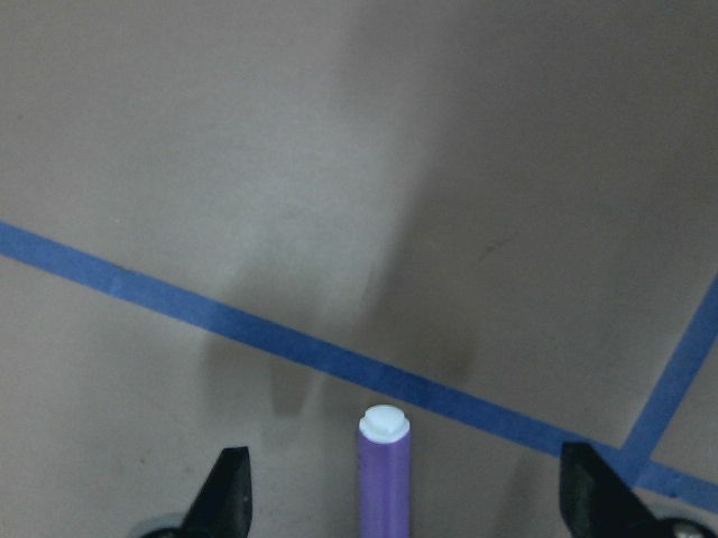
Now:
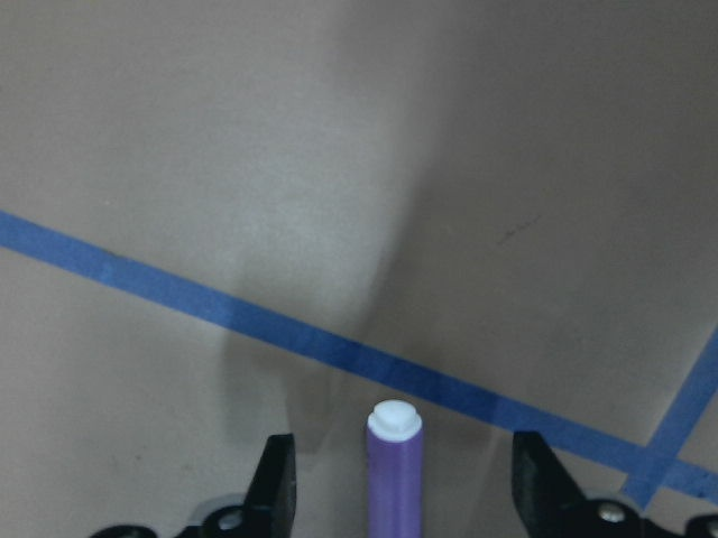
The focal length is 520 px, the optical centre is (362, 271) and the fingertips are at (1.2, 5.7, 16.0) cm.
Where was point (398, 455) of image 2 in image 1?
[388, 457]
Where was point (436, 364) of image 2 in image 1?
[423, 371]
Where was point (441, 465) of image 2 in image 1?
[426, 466]
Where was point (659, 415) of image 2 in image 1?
[632, 419]
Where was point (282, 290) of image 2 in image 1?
[279, 302]
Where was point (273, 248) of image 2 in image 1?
[271, 262]
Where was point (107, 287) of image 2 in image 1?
[116, 299]
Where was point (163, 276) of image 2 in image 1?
[168, 288]
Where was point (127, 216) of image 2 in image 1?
[136, 233]
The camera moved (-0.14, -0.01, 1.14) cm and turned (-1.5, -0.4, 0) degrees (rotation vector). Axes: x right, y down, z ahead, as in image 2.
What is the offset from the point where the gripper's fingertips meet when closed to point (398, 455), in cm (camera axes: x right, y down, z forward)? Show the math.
Same point in image 1: (388, 457)
Lens distortion: small
With the camera's turn undone = (388, 457) rotated by (1.5, 0.4, 0) degrees = (391, 442)
Parallax in y = 442 - 455 = -13 px
Pixels from centre = 442 - 271 = 171 px
Depth = (focal length * move down - pixels from centre * move ahead) / parallax = (520 * (-0.01) - 171 * 1.14) / (-13) = (-5.2 - 194.94) / (-13) = -200.14 / (-13) = 15.4 cm
Right of the camera = (x - centre x) * depth / focal length = (398 - 362) * 15.4 / 520 = 1.1 cm
Down from the camera = (y - centre y) * depth / focal length = (455 - 271) * 15.4 / 520 = 5.4 cm
Offset = (right, down, depth) - fingertips = (1.1, 5.4, 15.4) - (1.2, 5.7, 16.0) = (-0.1, -0.3, -0.6) cm
Between the fingers? yes
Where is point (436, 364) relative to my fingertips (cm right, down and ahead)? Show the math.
Same point in image 1: (423, 371)
Lens distortion: small
With the camera's turn undone = (423, 371) rotated by (1.5, 0.4, 0) degrees = (426, 357)
Parallax in x = 426 - 436 = -10 px
Pixels from centre = 426 - 362 = 64 px
Depth = (focal length * move right - pixels from centre * move ahead) / parallax = (520 * (-0.14) - 64 * 1.14) / (-10) = (-72.8 - 72.96) / (-10) = -145.76 / (-10) = 14.6 cm
Right of the camera = (x - centre x) * depth / focal length = (436 - 362) * 14.6 / 520 = 2.1 cm
Down from the camera = (y - centre y) * depth / focal length = (364 - 271) * 14.6 / 520 = 2.6 cm
Offset = (right, down, depth) - fingertips = (2.1, 2.6, 14.6) - (1.2, 5.7, 16.0) = (0.9, -3.1, -1.4) cm
Between the fingers? no
